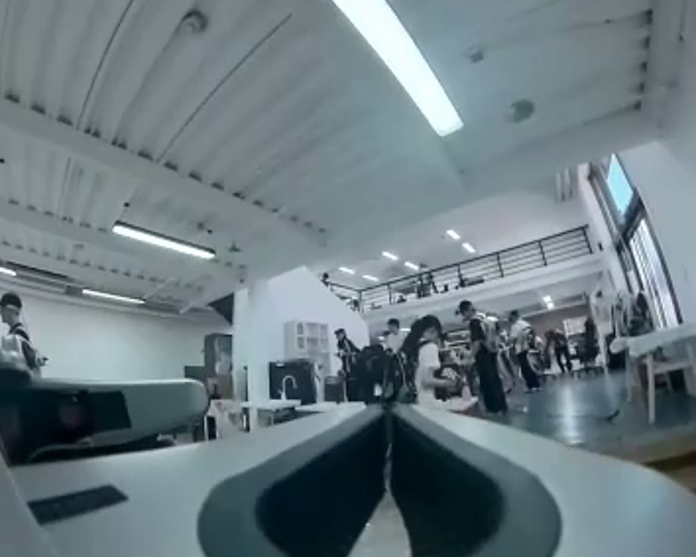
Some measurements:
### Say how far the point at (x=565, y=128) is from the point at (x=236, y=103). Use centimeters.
268.6 centimeters

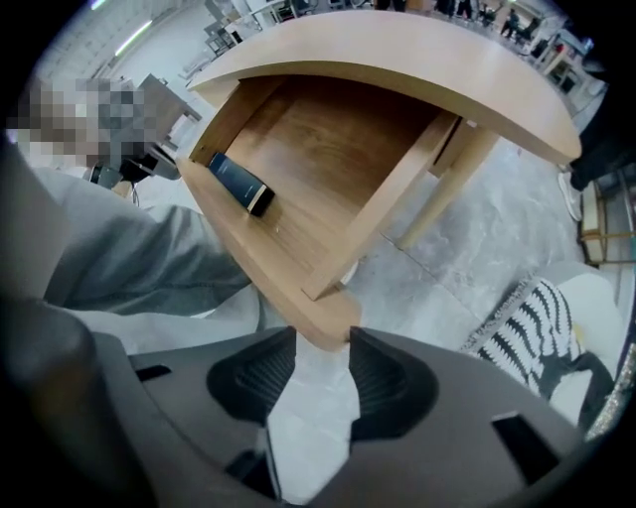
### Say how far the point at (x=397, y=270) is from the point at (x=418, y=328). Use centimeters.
20.9 centimeters

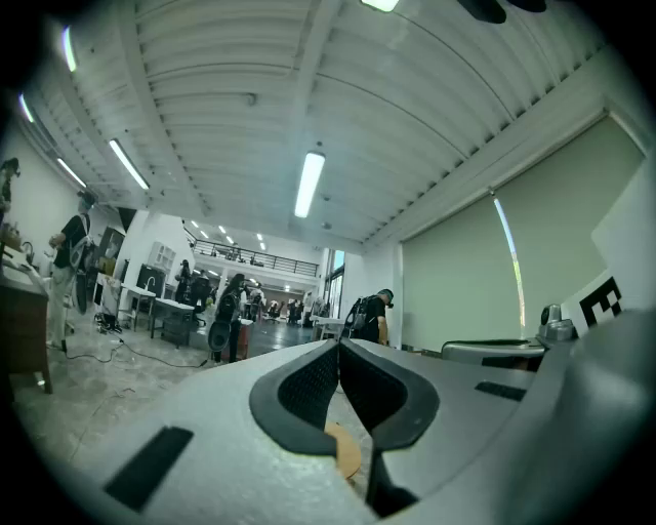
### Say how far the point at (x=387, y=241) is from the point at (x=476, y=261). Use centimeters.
164.0 centimeters

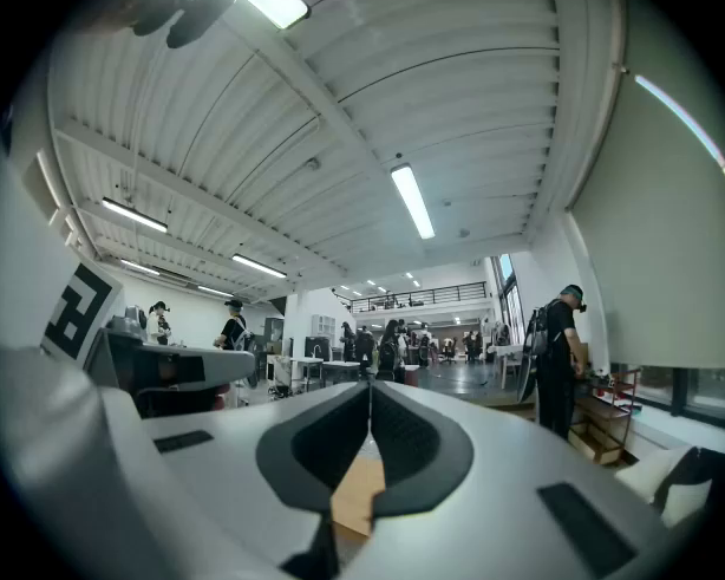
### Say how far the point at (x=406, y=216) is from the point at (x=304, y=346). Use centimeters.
400.2 centimeters

